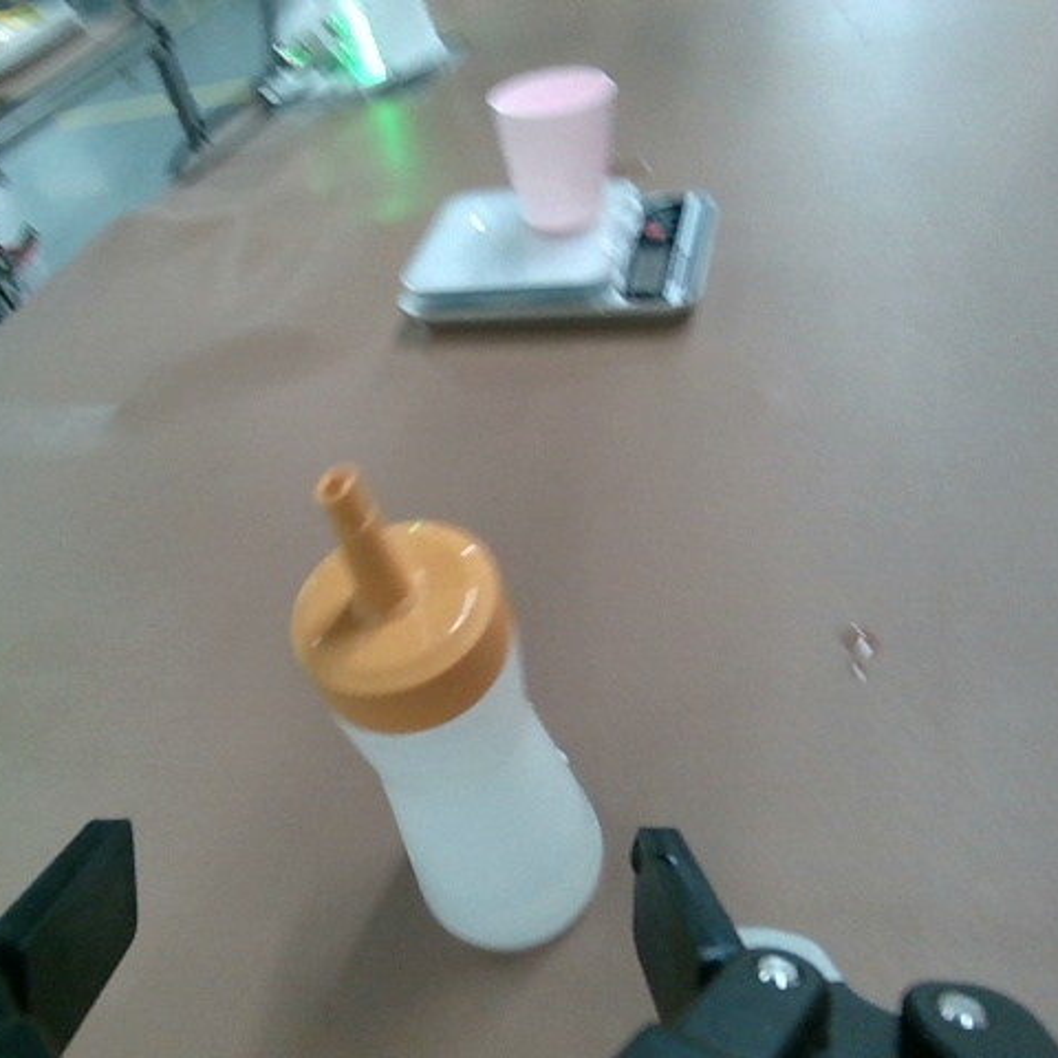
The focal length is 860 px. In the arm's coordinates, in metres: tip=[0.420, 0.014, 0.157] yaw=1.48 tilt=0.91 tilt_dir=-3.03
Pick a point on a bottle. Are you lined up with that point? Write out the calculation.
Bottle: pixel (402, 622)
Spot straight below the gripper: (540, 1046)
Offset right in the image ≈ 0.001 m
Offset up in the image ≈ 0.052 m
Image right, in the arm's axes = (cos(yaw), sin(yaw)) = (cos(1.48), sin(1.48)) = (0.091, 0.996)
Image up, in the arm's axes = (-sin(yaw), cos(yaw)) = (-0.996, 0.091)
Move = offset right × image right + offset up × image up = 0.001 × (0.091, 0.996) + 0.052 × (-0.996, 0.091) = (-0.052, 0.006) m
Target = tip + move = (0.420, 0.014) + (-0.052, 0.006) = (0.368, 0.020) m
Length of the move = √((-0.052)² + 0.006²) = 0.052 m
Lined up (within 0.02 m)? 0.052 ≥ 0.02, so no
